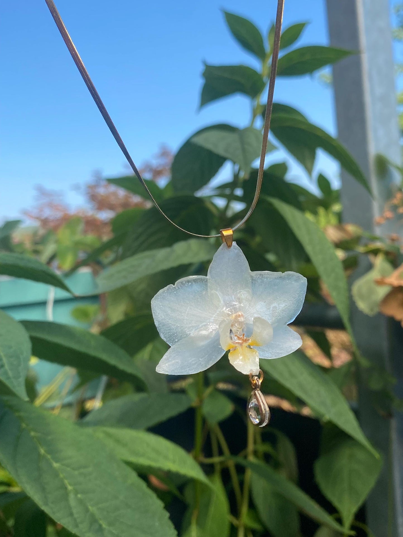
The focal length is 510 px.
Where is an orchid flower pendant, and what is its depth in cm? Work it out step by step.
Location: (228, 318)
Endpoints: (161, 335), (302, 300)
Span in the image = √((302 − 161)² + (335 − 300)²) = 145 px
True span ≈ 4.6 cm
Distance from the camera = focal length × true span ÷ span in the image = 510 × 4.6 ÷ 145 = 16.2 cm
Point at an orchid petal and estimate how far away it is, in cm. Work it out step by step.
Location: (182, 308)
Endpoints: (159, 334), (207, 279)
Span in the image = √((207 − 159)² + (334 − 279)²) = 73 px
True span ≈ 2.3 cm
Distance from the camera = focal length × true span ÷ span in the image = 510 × 2.3 ÷ 73 = 16.1 cm
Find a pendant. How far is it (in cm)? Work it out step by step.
Location: (258, 402)
Endpoints: (259, 370), (259, 426)
Span in the image = 426 − 370 = 56 px
True span ≈ 1.7 cm
Distance from the camera = focal length × true span ÷ span in the image = 510 × 1.7 ÷ 56 = 15.5 cm
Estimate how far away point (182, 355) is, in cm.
15.8
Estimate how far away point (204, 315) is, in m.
0.161
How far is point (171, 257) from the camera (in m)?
0.206
